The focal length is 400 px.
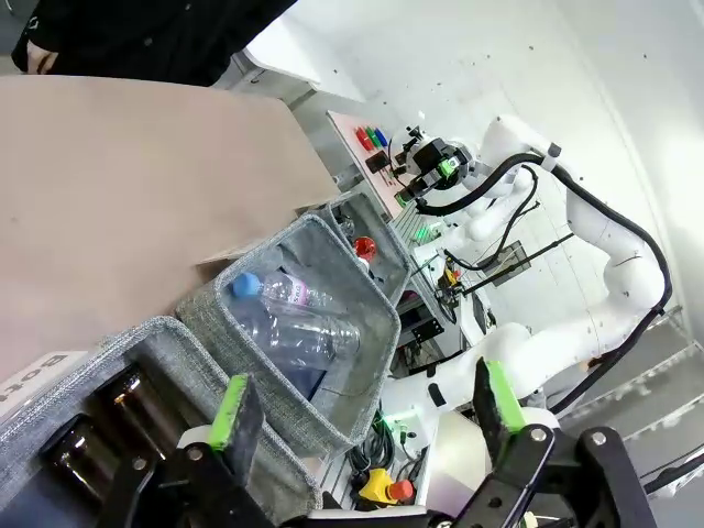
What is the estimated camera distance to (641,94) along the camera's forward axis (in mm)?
1938

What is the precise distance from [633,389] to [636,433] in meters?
0.41

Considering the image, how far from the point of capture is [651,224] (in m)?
2.64

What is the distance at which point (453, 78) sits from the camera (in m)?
2.82

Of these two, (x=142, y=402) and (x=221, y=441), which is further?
(x=142, y=402)

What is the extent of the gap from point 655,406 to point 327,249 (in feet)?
9.99

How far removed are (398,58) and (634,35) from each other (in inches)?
71.98

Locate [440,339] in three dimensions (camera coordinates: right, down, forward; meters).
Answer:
(0.461, 0.359, 2.020)

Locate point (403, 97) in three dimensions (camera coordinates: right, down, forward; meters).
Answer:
(0.412, -1.387, 2.986)

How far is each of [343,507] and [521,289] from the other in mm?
2761

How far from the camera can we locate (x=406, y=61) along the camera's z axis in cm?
287.6

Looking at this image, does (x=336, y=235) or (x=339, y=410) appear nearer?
(x=339, y=410)

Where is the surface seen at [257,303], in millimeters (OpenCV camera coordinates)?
(-123, 43, 511)

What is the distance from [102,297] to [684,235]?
339.7 centimetres

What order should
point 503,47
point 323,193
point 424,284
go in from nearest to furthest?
1. point 323,193
2. point 424,284
3. point 503,47

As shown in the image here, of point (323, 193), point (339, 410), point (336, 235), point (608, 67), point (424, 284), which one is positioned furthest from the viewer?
point (608, 67)

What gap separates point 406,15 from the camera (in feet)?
8.96

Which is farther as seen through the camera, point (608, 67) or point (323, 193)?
point (608, 67)

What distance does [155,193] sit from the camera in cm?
44.3

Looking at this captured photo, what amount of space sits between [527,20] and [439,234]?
6.451 ft

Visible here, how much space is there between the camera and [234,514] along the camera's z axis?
0.251 feet

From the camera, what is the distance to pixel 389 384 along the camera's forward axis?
939 mm

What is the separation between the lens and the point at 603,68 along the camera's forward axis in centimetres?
222.1
